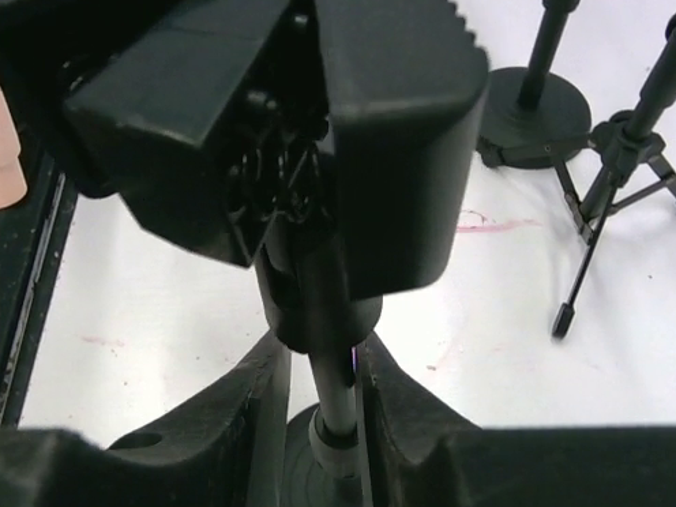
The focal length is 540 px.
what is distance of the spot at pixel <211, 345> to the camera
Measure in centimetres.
35.8 cm
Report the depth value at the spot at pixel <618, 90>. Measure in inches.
18.8 in
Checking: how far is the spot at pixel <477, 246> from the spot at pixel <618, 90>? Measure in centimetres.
22.1 cm
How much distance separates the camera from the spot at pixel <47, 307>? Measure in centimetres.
38.1 cm
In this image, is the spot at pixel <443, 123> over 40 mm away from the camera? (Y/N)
Y
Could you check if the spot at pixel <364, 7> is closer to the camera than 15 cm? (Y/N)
Y
